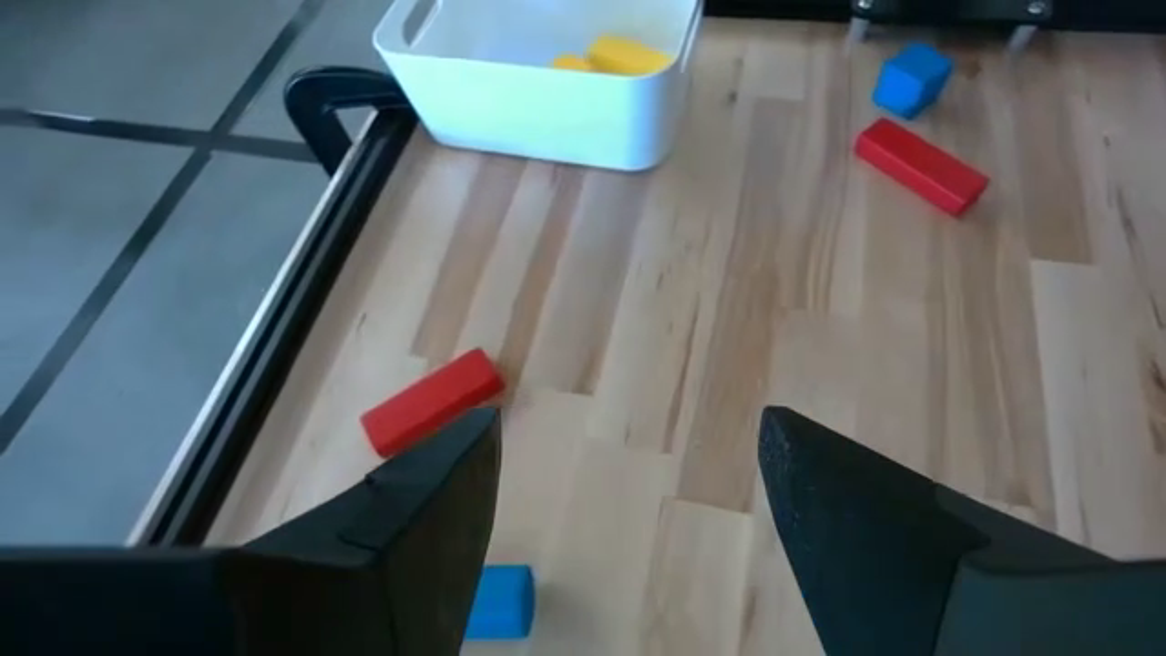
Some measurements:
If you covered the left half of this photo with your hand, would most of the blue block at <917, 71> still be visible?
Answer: Yes.
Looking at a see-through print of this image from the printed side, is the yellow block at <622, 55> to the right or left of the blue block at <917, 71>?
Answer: Left.
